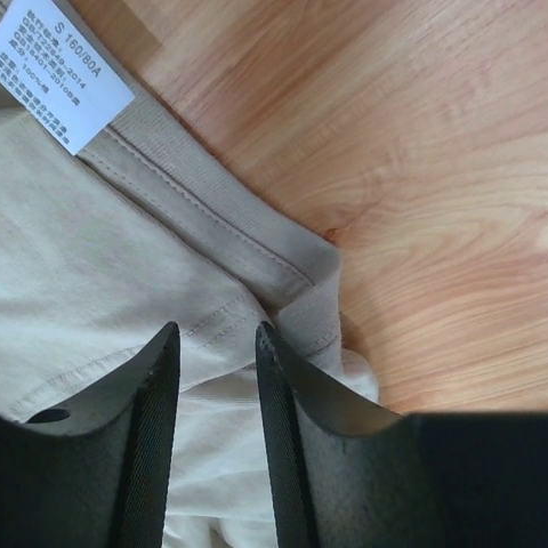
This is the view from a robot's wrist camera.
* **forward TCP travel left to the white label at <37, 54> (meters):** 0.021
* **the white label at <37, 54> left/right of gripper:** left
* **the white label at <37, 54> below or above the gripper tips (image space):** above
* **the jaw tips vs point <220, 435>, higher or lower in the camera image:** higher
